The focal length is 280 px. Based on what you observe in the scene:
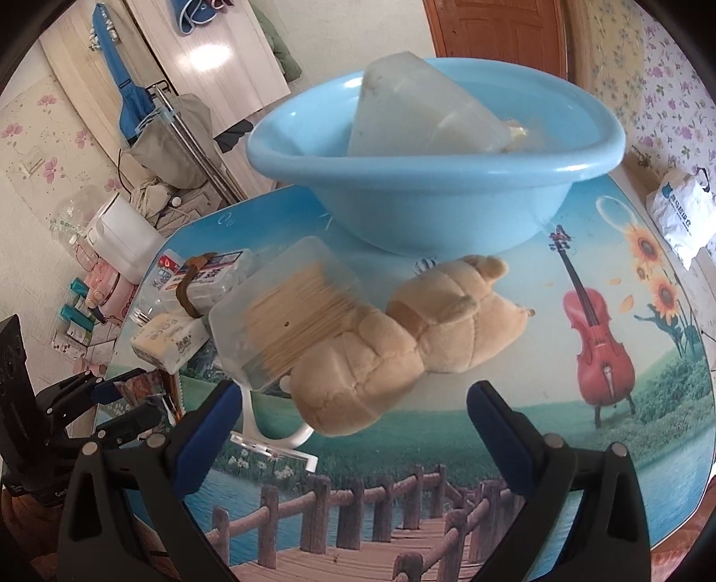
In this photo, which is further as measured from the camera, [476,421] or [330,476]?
[330,476]

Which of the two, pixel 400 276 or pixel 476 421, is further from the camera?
pixel 400 276

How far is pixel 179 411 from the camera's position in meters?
0.157

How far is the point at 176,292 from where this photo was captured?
174 millimetres

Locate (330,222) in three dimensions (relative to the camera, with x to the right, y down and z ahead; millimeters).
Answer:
(-20, -68, 225)

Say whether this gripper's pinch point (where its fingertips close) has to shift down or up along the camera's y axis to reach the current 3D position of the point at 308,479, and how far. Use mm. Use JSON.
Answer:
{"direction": "down", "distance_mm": 56}

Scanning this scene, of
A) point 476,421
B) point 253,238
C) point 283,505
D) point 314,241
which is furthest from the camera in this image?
point 253,238

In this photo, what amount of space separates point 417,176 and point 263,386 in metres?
0.135

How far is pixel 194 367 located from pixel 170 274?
4.11 inches

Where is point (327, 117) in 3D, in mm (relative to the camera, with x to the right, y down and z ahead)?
(-25, -170, 211)

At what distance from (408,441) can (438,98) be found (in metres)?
0.147

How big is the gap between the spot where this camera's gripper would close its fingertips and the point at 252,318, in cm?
6.6

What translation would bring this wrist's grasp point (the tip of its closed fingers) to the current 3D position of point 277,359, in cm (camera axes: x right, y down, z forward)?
(-4.0, -0.8, 0.3)

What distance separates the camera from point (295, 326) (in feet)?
0.439

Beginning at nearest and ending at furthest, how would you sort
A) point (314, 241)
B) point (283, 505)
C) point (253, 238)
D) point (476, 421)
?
1. point (476, 421)
2. point (283, 505)
3. point (314, 241)
4. point (253, 238)

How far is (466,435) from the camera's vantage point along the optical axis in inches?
4.43

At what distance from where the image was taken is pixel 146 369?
0.662 ft

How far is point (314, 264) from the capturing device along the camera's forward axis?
0.154m

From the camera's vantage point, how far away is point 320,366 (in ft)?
0.347

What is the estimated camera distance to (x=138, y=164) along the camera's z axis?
68.9cm

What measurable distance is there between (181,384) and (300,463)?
0.114 m

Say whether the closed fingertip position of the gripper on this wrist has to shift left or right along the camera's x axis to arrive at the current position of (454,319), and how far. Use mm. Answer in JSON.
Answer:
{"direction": "right", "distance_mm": 37}

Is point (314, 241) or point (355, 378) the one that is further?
point (314, 241)

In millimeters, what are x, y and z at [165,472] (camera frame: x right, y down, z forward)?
(-52, 47, 51)

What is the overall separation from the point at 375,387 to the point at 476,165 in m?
0.085

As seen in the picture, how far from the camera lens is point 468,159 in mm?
71

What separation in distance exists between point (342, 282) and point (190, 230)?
0.289 meters
